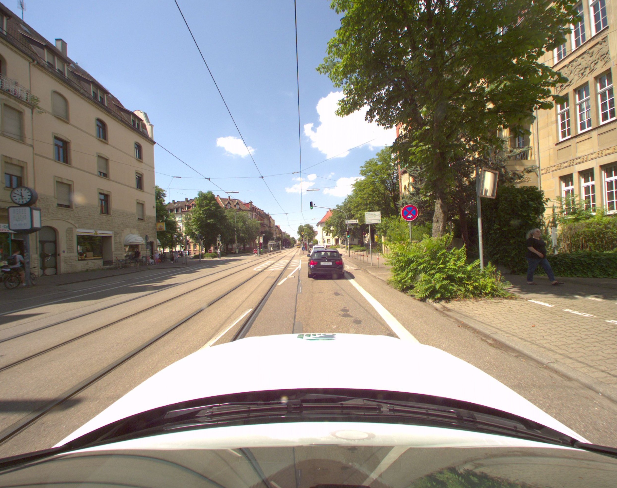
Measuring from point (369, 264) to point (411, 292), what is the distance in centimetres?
957

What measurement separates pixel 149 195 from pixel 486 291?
34650 millimetres

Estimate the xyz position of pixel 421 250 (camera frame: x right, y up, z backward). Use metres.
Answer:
(3.65, -0.21, -7.59)

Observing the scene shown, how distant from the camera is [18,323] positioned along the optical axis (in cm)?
609

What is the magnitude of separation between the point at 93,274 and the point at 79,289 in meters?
7.59

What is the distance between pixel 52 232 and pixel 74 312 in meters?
17.4

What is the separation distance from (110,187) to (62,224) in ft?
20.8

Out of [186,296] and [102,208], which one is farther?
[102,208]

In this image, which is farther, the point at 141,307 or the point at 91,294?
the point at 91,294

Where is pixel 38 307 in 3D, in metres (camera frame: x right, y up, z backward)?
(-8.92, -2.08, -8.13)

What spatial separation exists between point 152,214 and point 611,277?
3711 centimetres

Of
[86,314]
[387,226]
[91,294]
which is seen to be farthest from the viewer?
[387,226]

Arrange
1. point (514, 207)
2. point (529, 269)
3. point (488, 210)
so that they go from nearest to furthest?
point (529, 269)
point (514, 207)
point (488, 210)

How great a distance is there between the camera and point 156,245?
3079 centimetres

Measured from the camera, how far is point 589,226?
10.2m

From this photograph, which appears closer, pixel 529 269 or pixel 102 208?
pixel 529 269

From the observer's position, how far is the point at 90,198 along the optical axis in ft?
70.4

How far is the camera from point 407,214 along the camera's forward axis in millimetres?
8718

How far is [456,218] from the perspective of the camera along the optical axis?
48.3 ft

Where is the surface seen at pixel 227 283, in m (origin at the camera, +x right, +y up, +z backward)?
(-3.51, -1.71, -10.52)

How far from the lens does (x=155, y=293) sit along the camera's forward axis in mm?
9247

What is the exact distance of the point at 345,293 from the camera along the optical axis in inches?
298

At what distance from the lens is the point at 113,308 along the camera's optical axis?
6.96m
